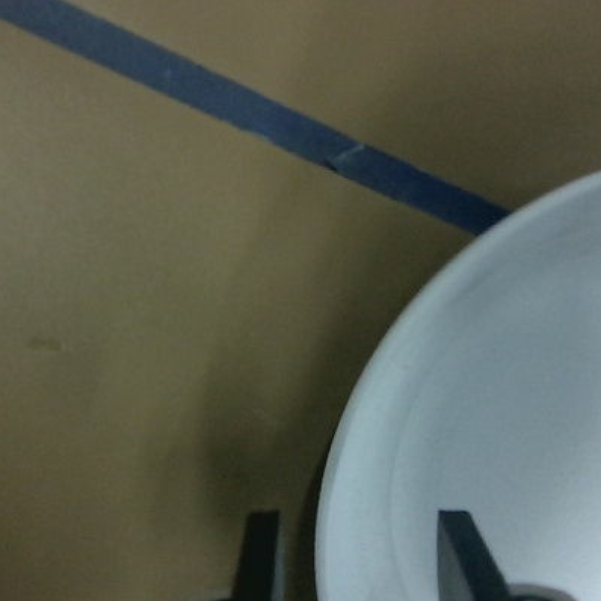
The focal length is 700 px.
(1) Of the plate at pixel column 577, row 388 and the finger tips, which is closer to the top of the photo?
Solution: The plate at pixel column 577, row 388.
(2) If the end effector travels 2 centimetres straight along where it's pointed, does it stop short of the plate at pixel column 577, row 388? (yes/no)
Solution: Yes.
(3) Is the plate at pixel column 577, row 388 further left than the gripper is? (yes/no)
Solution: No.
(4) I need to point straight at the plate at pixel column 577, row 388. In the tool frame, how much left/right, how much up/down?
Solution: 6.9 centimetres right and 2.6 centimetres up.
